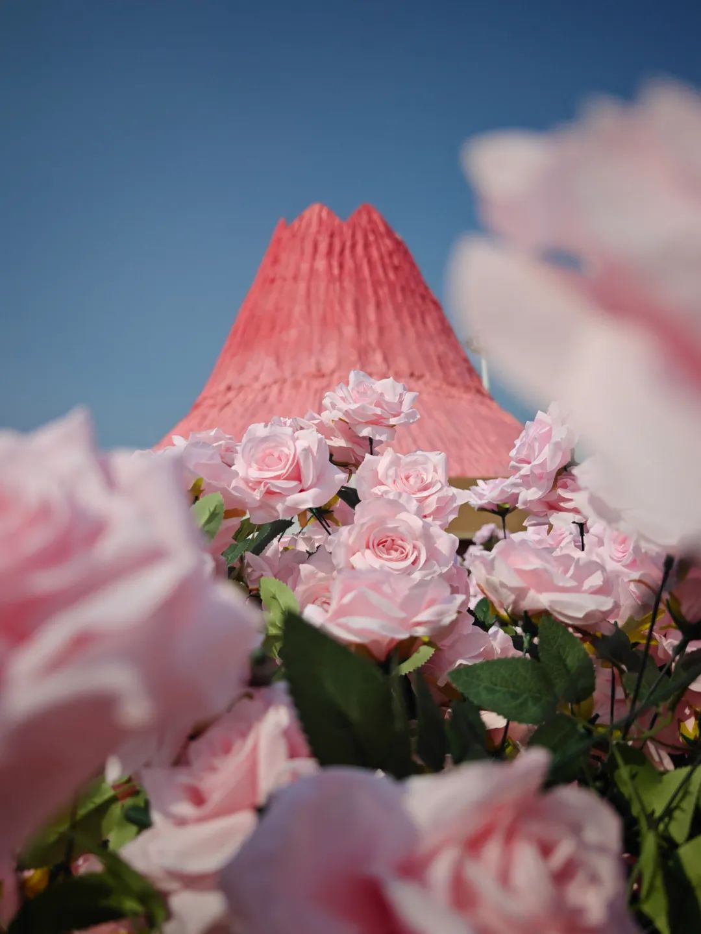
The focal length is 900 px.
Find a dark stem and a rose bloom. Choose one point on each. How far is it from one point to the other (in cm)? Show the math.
Dark stem: pixel (647, 644), depth ≈ 50.3 cm
Rose bloom: pixel (383, 608), depth ≈ 53.2 cm
Gap across the image ≈ 14.6 cm
Depth gap = 53.2 - 50.3 = 2.9 cm
Distance = sqrt(gap across the image^2 + depth gap^2) = sqrt(14.6^2 + 2.9^2) = 14.9 cm
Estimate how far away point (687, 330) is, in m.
0.315
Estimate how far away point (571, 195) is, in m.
0.316
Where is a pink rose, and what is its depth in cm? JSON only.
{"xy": [233, 761], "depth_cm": 38.7}
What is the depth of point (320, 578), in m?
0.696
